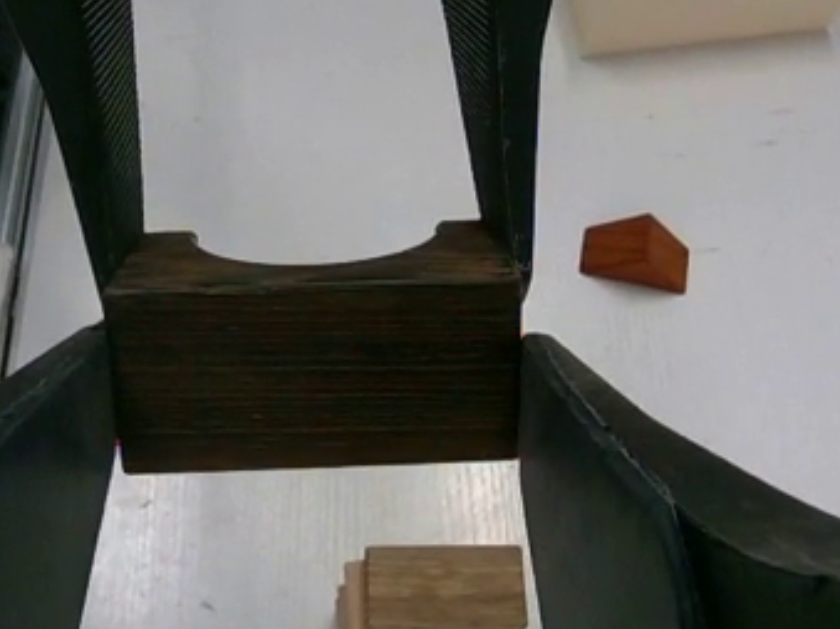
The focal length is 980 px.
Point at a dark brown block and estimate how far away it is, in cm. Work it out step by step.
Position in the image: (377, 360)
Endpoints: (114, 354), (518, 340)
Size in pixels = sqrt((518 - 114)**2 + (354 - 340)**2) = 404 px
Real size ~ 5.8 cm
Depth = focal length * real size / size in pixels = 980 * 5.8 / 404 = 14.1 cm
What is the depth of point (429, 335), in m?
0.140
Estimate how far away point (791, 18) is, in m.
0.610
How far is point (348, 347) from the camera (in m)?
0.140
